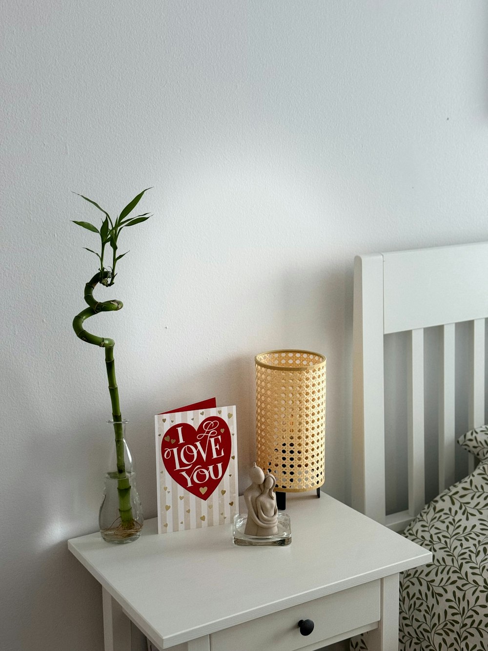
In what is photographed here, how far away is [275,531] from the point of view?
1.12m

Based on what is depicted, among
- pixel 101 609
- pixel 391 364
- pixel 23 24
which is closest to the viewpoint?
pixel 23 24

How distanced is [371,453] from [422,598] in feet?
0.97

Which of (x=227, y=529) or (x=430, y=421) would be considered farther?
(x=430, y=421)

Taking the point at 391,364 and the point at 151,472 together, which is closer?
the point at 151,472

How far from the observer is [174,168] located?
119 cm

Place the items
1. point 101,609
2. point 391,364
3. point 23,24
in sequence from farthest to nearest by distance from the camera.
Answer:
point 391,364
point 101,609
point 23,24

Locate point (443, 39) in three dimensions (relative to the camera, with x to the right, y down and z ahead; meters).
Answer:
(0.44, -0.63, 1.46)

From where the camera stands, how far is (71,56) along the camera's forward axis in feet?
3.51

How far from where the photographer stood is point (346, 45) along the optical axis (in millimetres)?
1335

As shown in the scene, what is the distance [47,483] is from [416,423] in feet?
2.66

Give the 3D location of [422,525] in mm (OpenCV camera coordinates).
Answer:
(377, 423, 1398)

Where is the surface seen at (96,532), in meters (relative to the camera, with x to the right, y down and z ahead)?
(-0.26, 0.37, 1.19)

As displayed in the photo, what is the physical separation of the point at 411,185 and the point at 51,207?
0.81 m

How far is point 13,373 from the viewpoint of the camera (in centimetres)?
110

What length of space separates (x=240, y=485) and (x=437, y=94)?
96cm

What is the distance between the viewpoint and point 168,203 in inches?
46.9

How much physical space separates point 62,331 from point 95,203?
0.24 meters

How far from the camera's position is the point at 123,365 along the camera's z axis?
1.19 m

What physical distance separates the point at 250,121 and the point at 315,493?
74cm

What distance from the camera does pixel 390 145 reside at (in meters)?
1.43

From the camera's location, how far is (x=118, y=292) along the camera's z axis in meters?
1.17

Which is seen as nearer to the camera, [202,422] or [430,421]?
[202,422]
